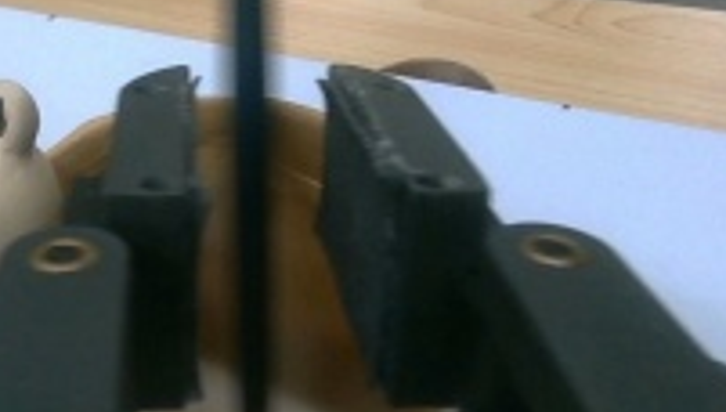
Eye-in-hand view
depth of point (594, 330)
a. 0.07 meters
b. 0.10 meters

a.

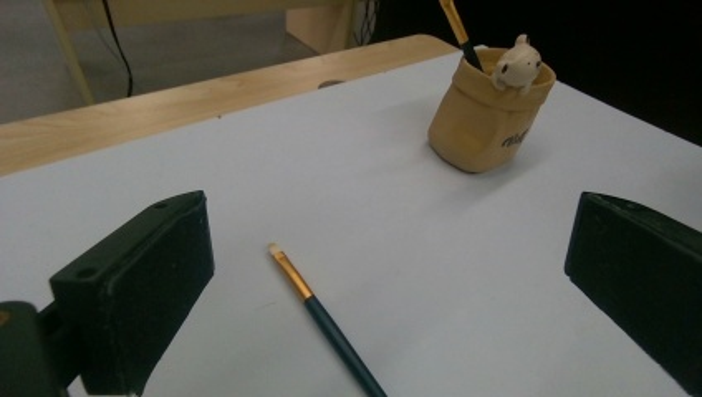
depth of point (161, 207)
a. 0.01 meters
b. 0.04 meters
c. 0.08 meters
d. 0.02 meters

c.

